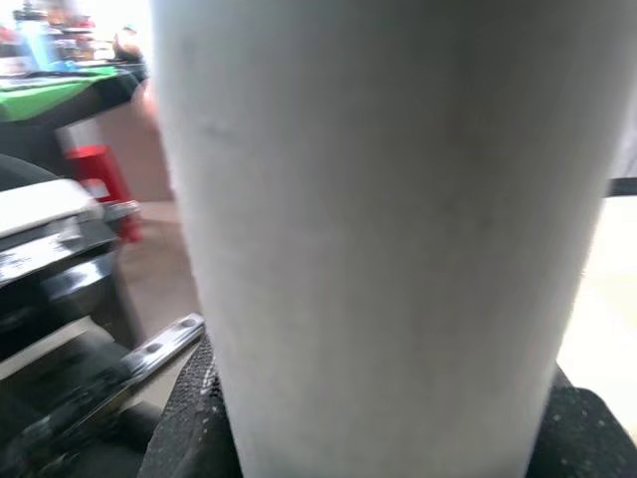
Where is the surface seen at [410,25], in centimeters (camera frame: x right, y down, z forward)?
(0.9, -2.0, 3.8)

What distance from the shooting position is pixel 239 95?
0.136 ft

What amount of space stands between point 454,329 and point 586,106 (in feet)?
0.096

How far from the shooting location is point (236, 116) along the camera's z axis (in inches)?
1.68

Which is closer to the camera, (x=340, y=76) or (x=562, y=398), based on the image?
(x=340, y=76)

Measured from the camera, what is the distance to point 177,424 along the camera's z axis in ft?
0.197

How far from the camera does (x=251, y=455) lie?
0.062 meters

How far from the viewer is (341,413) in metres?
0.057

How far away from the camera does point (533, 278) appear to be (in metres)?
0.050

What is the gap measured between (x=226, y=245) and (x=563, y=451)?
0.185ft

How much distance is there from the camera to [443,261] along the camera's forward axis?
46mm

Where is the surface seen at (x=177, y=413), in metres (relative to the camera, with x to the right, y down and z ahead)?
(-0.021, 0.027, 0.061)

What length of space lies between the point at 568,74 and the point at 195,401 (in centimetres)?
6.5

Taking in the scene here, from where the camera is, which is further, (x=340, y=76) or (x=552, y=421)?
(x=552, y=421)

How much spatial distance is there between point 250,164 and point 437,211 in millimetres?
21

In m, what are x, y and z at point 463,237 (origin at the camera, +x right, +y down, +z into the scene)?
(0.017, 0.000, 0.045)

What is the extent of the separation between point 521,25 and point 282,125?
0.025 meters

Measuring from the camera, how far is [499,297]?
0.050 metres

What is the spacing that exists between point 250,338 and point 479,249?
0.032 m

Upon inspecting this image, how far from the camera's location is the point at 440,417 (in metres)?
0.057
